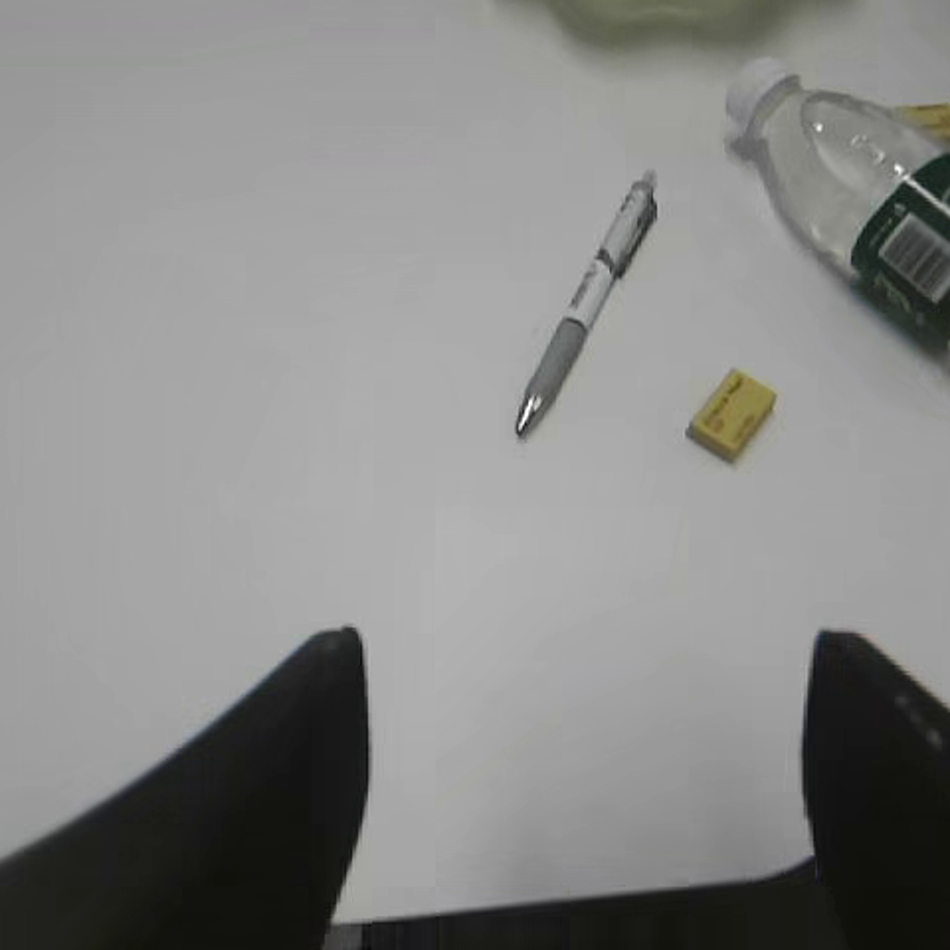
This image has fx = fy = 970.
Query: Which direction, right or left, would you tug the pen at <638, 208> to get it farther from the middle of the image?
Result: right
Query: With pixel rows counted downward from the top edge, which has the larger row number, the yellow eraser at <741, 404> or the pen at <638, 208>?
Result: the yellow eraser
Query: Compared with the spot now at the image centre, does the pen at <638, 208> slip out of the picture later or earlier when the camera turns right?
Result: later
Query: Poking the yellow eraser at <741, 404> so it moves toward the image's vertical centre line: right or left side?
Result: right
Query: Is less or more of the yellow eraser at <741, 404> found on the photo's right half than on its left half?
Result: more
